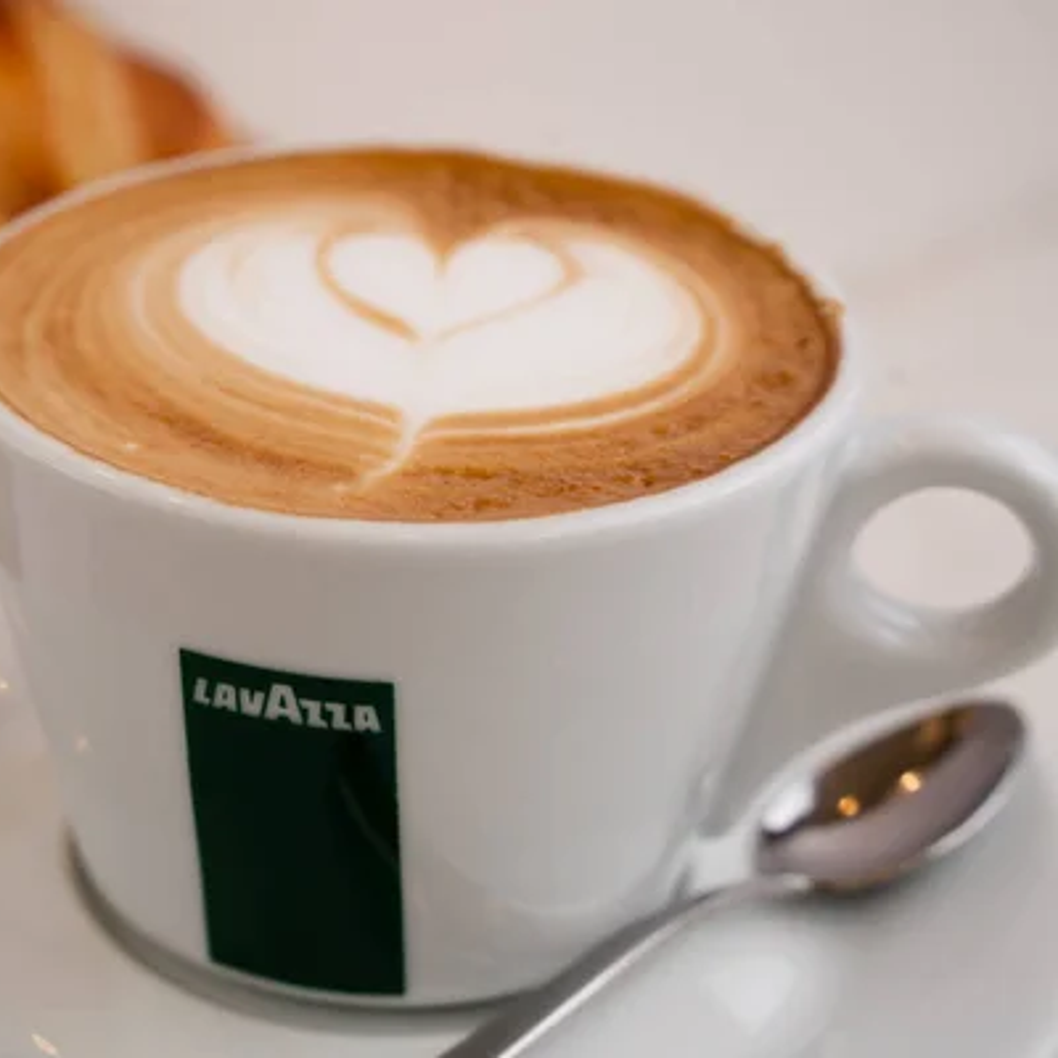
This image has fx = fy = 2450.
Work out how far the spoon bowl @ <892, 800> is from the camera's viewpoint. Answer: In camera coordinates, the spoon bowl @ <892, 800> has a depth of 23.5 cm.
